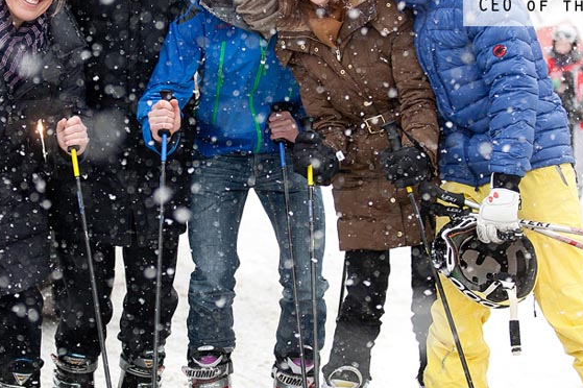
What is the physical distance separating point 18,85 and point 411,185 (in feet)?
4.78

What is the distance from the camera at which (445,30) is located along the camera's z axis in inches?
164

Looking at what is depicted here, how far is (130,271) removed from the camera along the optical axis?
444cm

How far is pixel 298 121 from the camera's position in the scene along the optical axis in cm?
445

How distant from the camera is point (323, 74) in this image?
4.29 metres

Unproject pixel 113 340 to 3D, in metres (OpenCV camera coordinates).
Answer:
(-1.02, 0.84, 6.64)

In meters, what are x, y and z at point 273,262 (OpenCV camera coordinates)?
(-0.14, 0.52, 8.97)

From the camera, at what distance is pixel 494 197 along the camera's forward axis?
3905 mm

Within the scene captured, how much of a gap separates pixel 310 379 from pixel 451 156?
103 cm

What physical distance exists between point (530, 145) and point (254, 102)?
103 cm

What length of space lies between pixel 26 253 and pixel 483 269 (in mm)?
1627

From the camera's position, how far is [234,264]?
4397 mm

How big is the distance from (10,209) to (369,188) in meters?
1.31

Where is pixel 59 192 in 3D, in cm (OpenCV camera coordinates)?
(-88, -1, 440)

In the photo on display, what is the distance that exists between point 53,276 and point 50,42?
0.92 m

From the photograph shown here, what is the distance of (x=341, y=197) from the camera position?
14.3 ft

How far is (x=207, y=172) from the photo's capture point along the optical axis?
441 cm

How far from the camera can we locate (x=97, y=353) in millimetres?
4428
